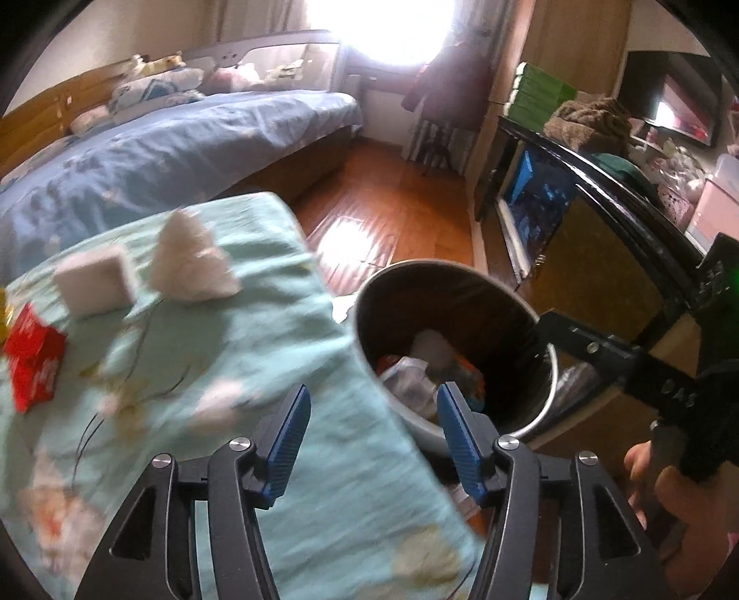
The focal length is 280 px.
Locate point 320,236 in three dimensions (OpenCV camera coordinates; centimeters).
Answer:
(-21.7, -32.7, 111.5)

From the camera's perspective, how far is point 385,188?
5.179 feet

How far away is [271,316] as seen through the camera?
191 millimetres

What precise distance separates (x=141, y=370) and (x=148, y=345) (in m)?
0.02

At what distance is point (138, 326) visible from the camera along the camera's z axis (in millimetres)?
160

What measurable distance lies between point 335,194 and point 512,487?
1.53 meters

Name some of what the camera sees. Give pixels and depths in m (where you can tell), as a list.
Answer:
- blue cover (162, 138): 0.393 m
- mint floral cloth (231, 351): 0.167 m
- dark cabinet (578, 221): 0.405 m
- white block (95, 281)
- round metal trash bin (531, 415): 0.205 m
- crumpled white tissue (192, 258): 0.163 m

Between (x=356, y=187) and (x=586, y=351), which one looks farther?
(x=356, y=187)

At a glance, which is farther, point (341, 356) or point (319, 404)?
point (341, 356)

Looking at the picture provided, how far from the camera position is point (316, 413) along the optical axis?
15.3 cm

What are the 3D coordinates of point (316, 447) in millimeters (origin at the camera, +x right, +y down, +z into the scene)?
(-31, 70, 140)

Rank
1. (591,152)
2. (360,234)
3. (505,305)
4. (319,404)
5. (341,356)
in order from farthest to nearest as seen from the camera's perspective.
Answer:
1. (360,234)
2. (591,152)
3. (505,305)
4. (341,356)
5. (319,404)

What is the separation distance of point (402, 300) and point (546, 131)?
1041mm

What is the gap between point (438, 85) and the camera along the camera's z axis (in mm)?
1390

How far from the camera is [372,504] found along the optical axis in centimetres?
12.3

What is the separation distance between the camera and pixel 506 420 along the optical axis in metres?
0.25

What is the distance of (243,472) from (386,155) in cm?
242.3

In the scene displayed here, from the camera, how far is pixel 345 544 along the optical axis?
0.11 metres
